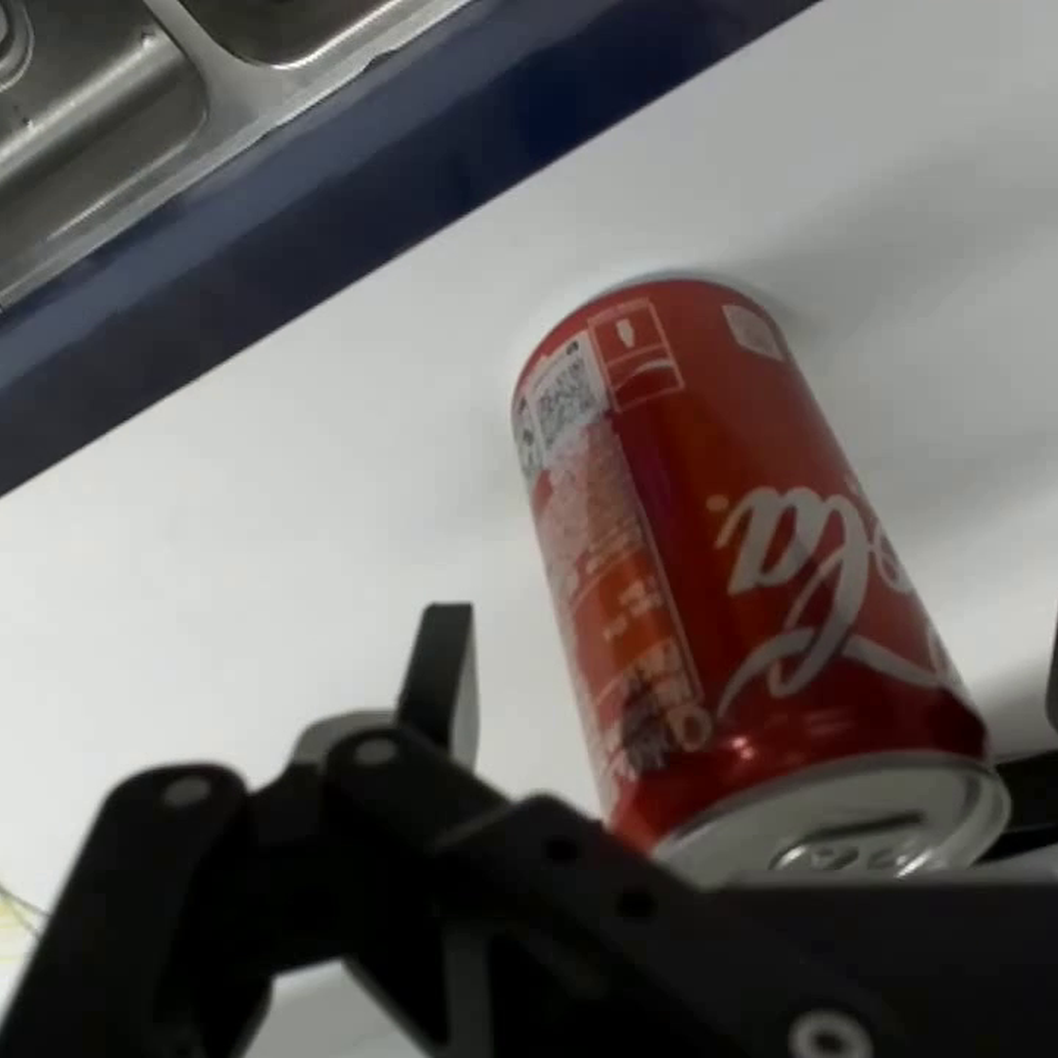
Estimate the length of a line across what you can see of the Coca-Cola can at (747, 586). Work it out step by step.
Real size ~ 5.1 cm
Edges: (562, 633), (892, 551)
Size in pixels = sqrt((892 - 562)**2 + (633 - 551)**2) = 340 px
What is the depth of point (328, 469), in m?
0.217
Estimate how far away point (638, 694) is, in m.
0.149
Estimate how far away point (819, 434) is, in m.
0.180
